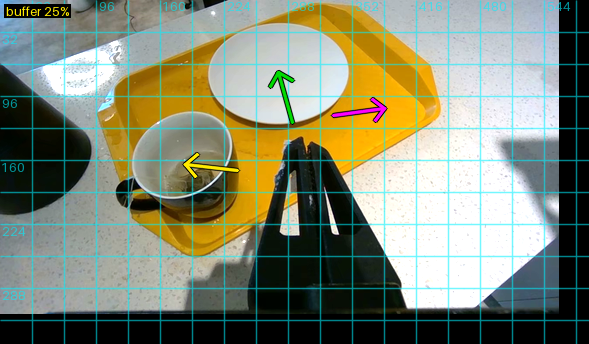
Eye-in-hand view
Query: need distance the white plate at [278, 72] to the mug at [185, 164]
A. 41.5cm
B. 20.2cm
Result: B
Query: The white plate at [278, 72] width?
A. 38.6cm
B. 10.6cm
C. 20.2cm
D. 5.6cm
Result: C
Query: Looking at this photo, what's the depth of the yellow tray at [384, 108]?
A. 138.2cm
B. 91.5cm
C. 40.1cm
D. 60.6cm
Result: C
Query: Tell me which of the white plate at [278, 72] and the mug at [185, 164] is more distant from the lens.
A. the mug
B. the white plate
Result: B
